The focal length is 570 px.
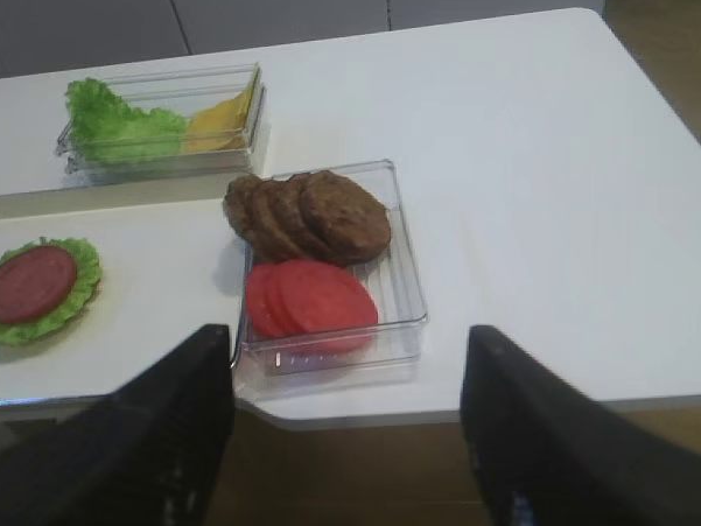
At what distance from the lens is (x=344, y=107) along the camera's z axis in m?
0.687

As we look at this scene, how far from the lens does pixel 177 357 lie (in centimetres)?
10.0

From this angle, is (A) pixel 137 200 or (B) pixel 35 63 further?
(B) pixel 35 63

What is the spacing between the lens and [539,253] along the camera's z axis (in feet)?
1.605

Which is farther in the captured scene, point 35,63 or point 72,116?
point 35,63

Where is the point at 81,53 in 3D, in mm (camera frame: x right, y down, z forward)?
(-495, -386, 1046)

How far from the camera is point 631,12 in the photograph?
2.537 metres

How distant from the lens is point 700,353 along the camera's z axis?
0.407 m

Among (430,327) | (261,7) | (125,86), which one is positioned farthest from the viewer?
(261,7)

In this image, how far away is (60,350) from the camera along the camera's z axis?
47.0 cm

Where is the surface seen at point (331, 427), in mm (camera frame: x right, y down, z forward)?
(-13, 118, 413)

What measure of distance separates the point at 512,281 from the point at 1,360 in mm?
423

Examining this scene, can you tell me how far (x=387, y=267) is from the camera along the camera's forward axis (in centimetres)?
49.6

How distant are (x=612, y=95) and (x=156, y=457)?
0.679 meters

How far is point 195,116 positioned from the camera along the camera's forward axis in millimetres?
644

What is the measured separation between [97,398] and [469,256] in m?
0.320

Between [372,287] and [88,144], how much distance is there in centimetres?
33.4

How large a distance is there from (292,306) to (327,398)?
0.237ft

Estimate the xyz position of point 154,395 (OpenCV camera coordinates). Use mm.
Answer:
(-29, 20, 87)

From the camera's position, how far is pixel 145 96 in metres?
0.674

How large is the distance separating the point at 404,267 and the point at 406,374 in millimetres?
107

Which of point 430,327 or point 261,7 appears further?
point 261,7

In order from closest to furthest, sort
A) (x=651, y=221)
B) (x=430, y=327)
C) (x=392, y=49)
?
(x=430, y=327) → (x=651, y=221) → (x=392, y=49)
